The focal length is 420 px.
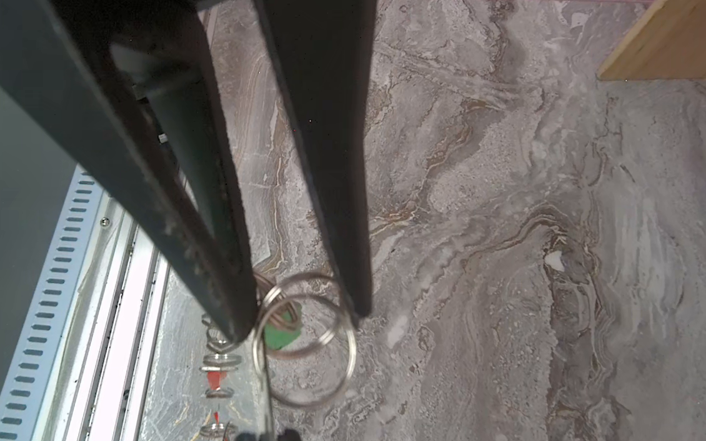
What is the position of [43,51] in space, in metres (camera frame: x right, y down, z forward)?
(-0.046, -0.024, 0.055)

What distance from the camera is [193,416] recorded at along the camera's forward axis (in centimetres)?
34.8

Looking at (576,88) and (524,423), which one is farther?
(576,88)

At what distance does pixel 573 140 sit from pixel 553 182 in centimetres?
6.7

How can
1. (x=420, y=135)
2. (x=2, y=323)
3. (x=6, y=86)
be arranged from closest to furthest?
(x=6, y=86), (x=2, y=323), (x=420, y=135)

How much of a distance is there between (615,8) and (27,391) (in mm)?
844

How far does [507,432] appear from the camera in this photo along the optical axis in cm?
39.3

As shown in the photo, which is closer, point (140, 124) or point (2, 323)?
point (140, 124)

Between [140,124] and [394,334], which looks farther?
[394,334]

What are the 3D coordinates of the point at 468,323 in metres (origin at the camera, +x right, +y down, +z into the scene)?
(0.103, 0.091, 0.430)

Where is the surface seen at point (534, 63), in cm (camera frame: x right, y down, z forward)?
(22.4, -19.1, 60.2)

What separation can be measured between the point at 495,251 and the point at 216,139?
1.345 feet

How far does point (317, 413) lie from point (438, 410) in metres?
0.105

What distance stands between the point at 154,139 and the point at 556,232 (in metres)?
0.486

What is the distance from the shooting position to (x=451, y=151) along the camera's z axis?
51.9cm

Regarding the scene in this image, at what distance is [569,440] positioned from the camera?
40.1 centimetres

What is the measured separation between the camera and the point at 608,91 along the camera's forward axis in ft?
1.952

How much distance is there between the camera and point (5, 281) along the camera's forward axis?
0.362 meters

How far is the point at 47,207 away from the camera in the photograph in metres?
0.402

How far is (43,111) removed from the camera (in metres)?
0.059

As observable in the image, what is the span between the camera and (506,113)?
21.87 inches

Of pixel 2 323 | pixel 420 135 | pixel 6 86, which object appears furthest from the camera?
pixel 420 135

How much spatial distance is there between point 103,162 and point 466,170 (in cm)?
47.6
